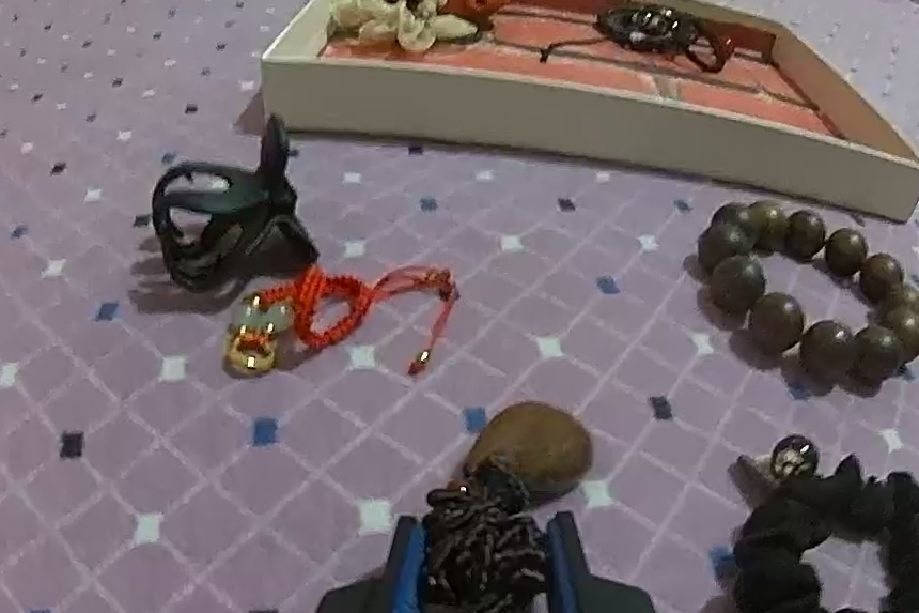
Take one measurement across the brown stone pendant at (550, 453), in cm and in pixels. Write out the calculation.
True size ≈ 2.7 cm
Edge pixels: (482, 428), (589, 468)
Apparent size = √((589 − 482)² + (468 − 428)²) = 114 px
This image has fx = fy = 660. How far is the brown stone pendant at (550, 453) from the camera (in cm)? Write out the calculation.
Depth = focal length × true size ÷ apparent size = 660 × 2.7 ÷ 114 = 15.6 cm
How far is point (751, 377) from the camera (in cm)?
19.7
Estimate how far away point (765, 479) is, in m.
0.17
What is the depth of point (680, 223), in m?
0.25
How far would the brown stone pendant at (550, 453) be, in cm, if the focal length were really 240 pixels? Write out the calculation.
Depth = focal length × true size ÷ apparent size = 240 × 2.7 ÷ 114 = 5.7 cm
